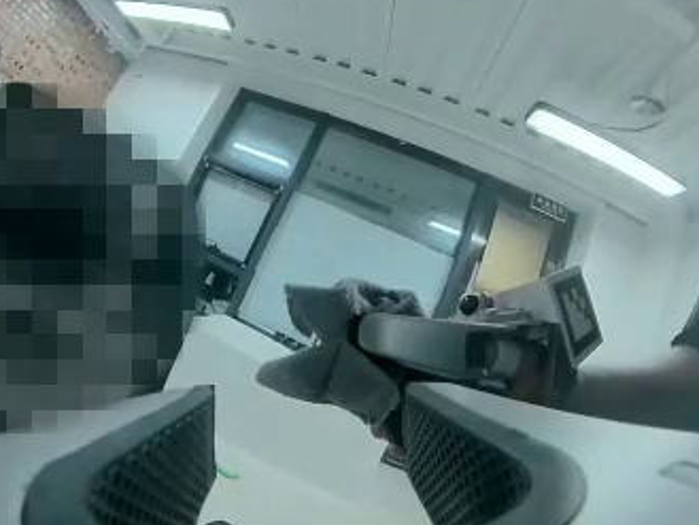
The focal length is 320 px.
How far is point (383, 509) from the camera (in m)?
1.635
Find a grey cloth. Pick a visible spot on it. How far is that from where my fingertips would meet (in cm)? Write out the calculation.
Where the fingertips would meet: at (334, 380), depth ≈ 11.0 cm
Grey cloth: at (334, 375), depth ≈ 16.6 cm
Ahead = object depth - fingertip depth = 16.6 - 11.0 = 5.6 cm
Right of the fingertips ≈ 0.4 cm
Down from the fingertips ≈ 2.4 cm
Total distance = sqrt(ahead^2 + right^2 + down^2) = sqrt(5.6^2 + 0.4^2 + 2.4^2) = 6.1 cm
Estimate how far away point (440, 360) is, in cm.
15.9
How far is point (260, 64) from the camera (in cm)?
291.2
